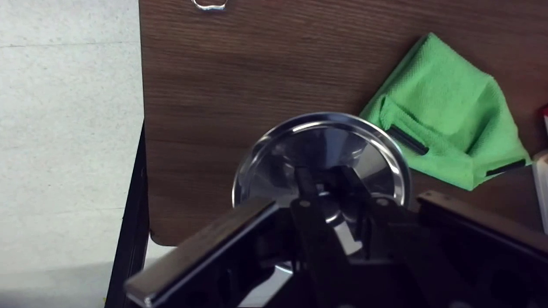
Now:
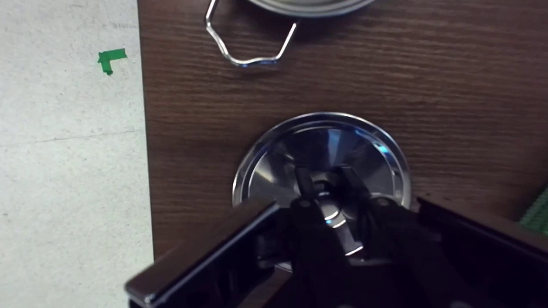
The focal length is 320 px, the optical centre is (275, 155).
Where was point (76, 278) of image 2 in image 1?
[46, 184]
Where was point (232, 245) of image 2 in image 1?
on the gripper
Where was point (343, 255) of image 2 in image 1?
on the gripper
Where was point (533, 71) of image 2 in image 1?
[370, 24]
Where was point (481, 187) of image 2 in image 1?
[341, 91]
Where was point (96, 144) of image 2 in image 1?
[55, 56]
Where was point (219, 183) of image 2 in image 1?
[188, 82]
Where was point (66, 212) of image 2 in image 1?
[29, 123]
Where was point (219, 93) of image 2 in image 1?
[189, 24]
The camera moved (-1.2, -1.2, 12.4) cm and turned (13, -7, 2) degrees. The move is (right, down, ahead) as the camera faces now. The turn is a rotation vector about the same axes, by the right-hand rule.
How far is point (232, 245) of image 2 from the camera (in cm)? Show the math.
In image 1: it moves with the camera, so can't triangulate
Depth by eye ≈ 10.1 cm
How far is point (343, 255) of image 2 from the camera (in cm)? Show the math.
In image 1: it moves with the camera, so can't triangulate
Depth by eye ≈ 9.0 cm
